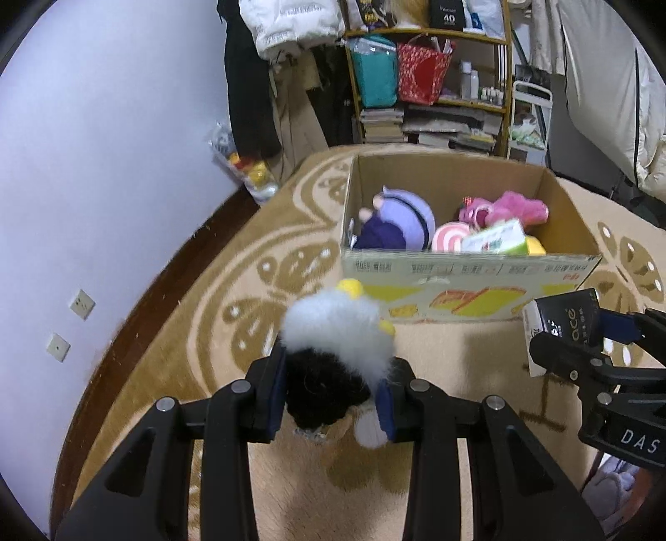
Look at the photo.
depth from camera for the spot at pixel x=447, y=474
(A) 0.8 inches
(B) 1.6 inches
(B) 1.6 inches
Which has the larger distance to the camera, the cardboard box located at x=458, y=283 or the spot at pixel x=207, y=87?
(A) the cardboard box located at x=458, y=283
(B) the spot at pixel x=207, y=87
(B) the spot at pixel x=207, y=87
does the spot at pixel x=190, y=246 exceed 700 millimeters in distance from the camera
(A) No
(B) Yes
(B) Yes
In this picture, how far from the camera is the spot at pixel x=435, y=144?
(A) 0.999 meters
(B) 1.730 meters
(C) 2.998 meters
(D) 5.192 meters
(A) 0.999 meters
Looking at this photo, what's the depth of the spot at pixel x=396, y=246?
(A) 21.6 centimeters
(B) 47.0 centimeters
(A) 21.6 centimeters
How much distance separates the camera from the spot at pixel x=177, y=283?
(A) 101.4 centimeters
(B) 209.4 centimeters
(A) 101.4 centimeters
